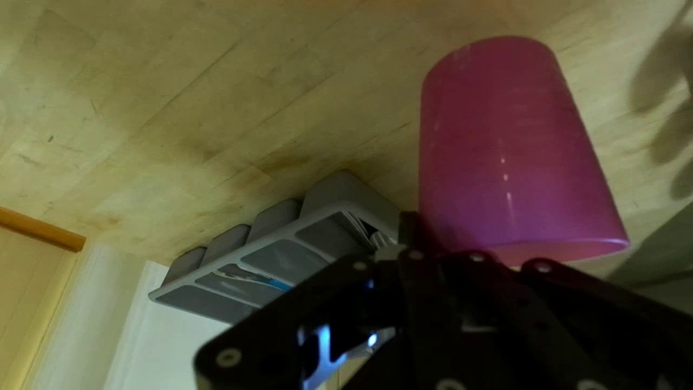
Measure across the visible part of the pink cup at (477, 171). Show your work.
Actual size ≈ 6.7 cm
Edge pixels: (419, 194), (586, 131)
Size in the image = √((586 − 419)² + (194 − 131)²) = 178 px
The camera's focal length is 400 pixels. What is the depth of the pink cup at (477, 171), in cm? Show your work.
Distance = focal length × actual size ÷ size in the image = 400 × 6.7 ÷ 178 = 15.1 cm
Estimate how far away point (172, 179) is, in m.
0.30
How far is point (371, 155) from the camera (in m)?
0.28
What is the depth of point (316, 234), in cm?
31.1
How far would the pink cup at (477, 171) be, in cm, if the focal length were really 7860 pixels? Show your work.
Distance = focal length × actual size ÷ size in the image = 7860 × 6.7 ÷ 178 = 295.9 cm
